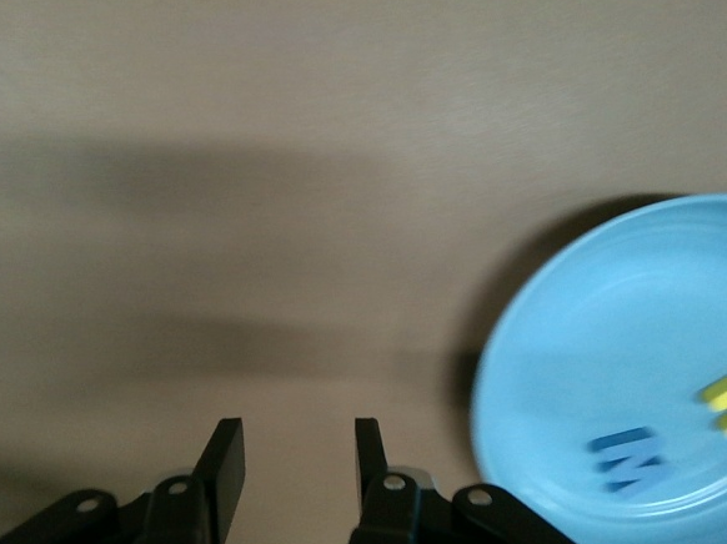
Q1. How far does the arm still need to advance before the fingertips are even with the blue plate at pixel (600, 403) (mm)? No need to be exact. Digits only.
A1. 83

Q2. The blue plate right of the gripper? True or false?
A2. True.

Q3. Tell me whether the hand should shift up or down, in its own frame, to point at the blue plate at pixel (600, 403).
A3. down

